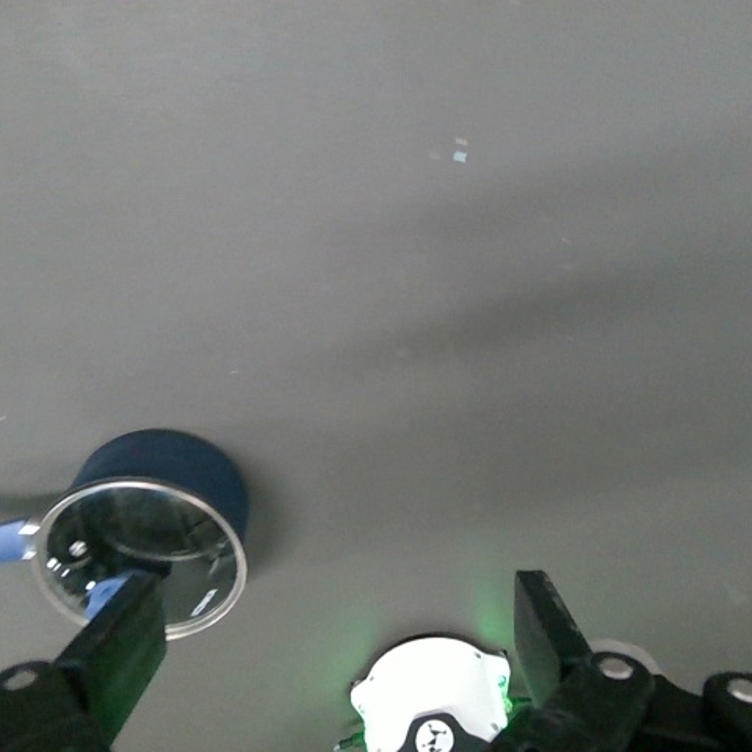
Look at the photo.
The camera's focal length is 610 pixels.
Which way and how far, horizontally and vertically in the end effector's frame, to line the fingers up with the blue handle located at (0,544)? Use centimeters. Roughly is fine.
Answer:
left: 30; down: 10
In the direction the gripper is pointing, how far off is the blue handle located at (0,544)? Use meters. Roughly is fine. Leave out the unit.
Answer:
0.32
